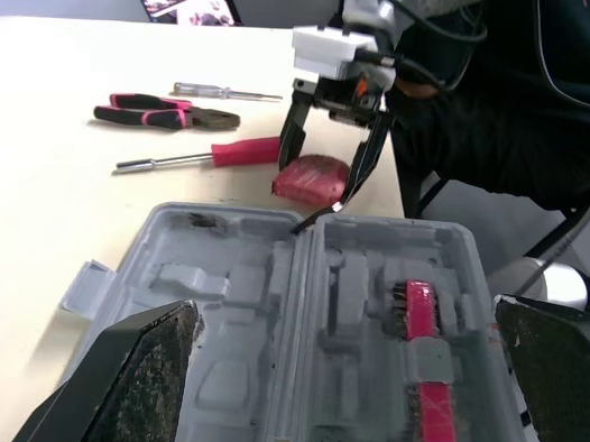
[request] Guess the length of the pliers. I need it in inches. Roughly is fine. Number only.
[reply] 6
